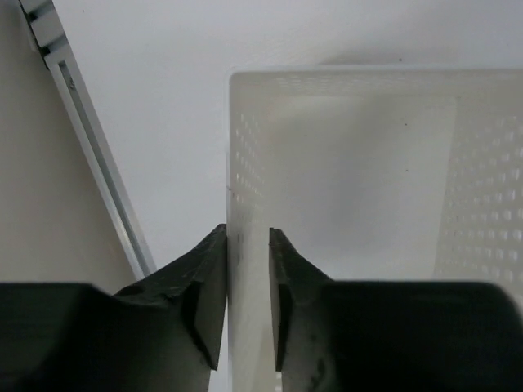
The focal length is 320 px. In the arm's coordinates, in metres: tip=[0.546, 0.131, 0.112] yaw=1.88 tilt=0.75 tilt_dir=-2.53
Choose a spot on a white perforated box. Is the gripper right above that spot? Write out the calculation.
White perforated box: at (386, 169)
Spot straight below the gripper: (286, 201)
Offset right in the image ≈ 0.066 m
Offset up in the image ≈ 0.025 m
Image right, in the arm's axes = (cos(yaw), sin(yaw)) = (cos(1.88), sin(1.88)) = (-0.304, 0.953)
Image up, in the arm's axes = (-sin(yaw), cos(yaw)) = (-0.953, -0.304)
Move = offset right × image right + offset up × image up = 0.066 × (-0.304, 0.953) + 0.025 × (-0.953, -0.304) = (-0.044, 0.055) m
New position = tip + move = (0.546, 0.131) + (-0.044, 0.055) = (0.502, 0.186) m
Distance to move = √((-0.044)² + 0.055²) = 0.070 m
Lined up (within 0.02 m)? 0.070 ≥ 0.02, so no
